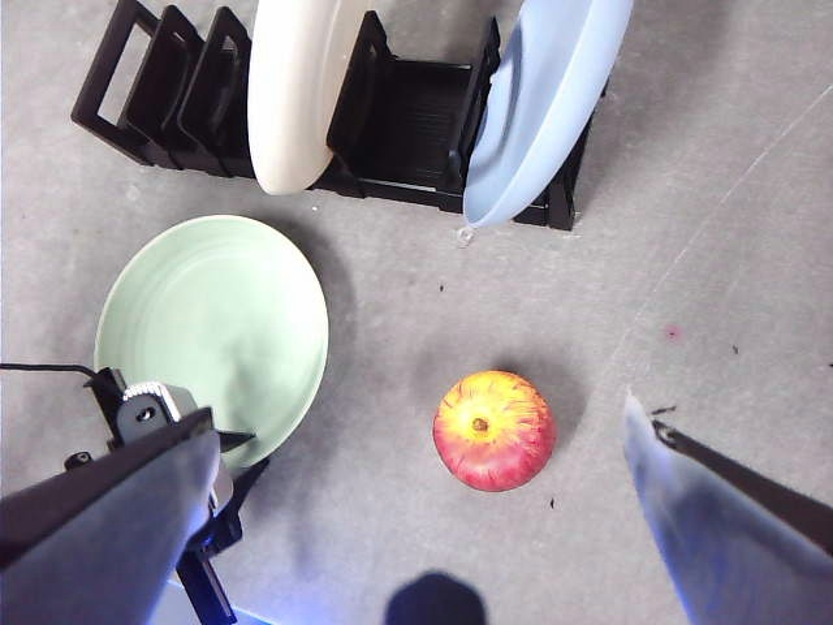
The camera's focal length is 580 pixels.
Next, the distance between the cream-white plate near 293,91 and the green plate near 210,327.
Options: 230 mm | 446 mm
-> 230 mm
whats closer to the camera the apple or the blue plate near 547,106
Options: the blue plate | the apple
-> the blue plate
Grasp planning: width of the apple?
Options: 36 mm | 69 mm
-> 69 mm
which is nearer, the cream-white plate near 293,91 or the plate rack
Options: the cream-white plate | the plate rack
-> the cream-white plate
